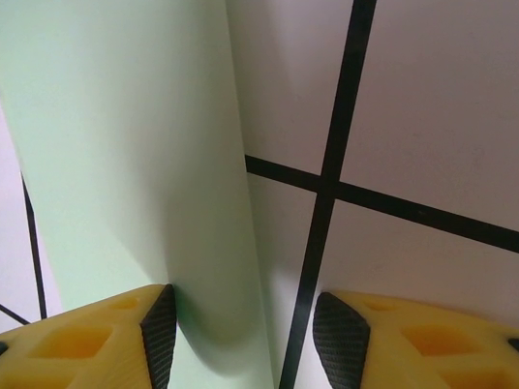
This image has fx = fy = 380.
What's the spacing between the jaw tips and the paper at [121, 118], in millimeters? No need to be exact. Digits only.
54
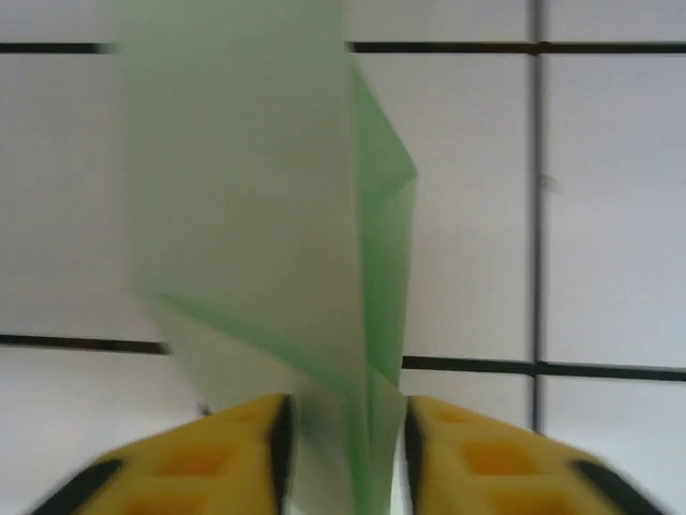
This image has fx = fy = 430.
What's the spacing between the jaw tips and the folded green paper at [257, 215], in millimeters? No need to be exact. Digits only.
67
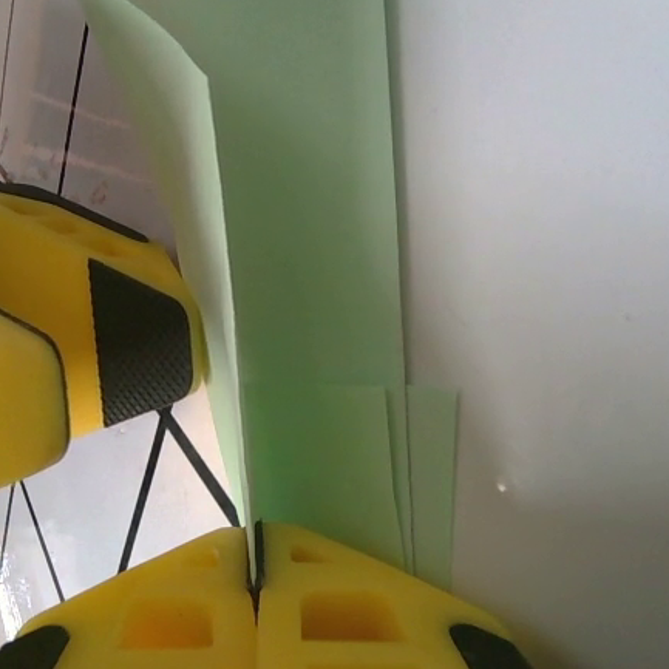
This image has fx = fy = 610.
What's the spacing between the jaw tips and the layered paper at [322, 268], in millimeters? No need to be exact. Digits only.
46
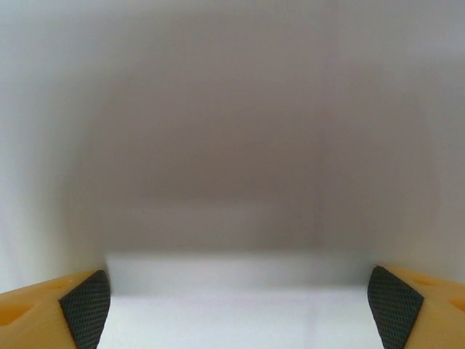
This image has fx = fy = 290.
What's the spacing between the jaw tips and the pale sheet at [232, 313], in millimeters? No need to be exact. Digits only.
16
